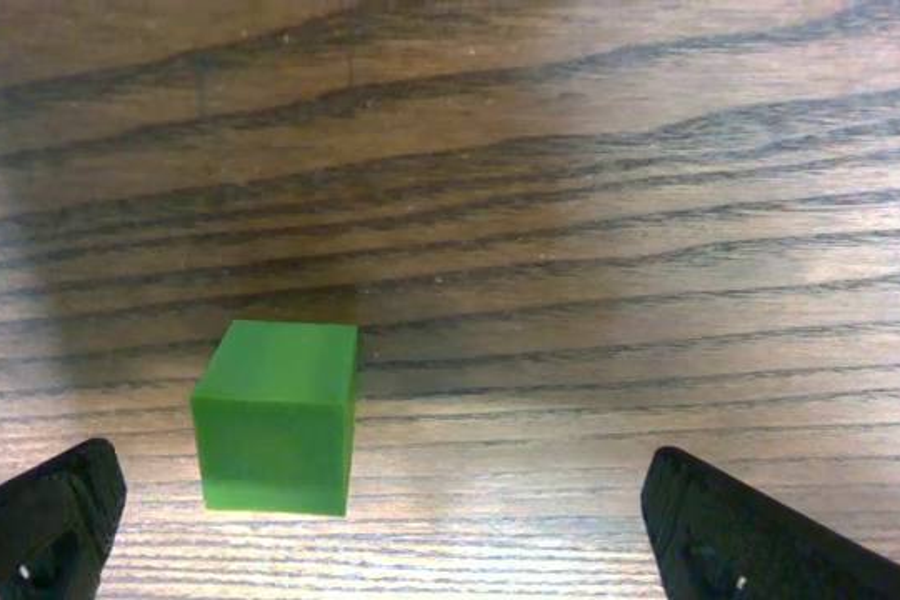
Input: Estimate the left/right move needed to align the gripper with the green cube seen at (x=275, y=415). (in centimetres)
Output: left by 1.7
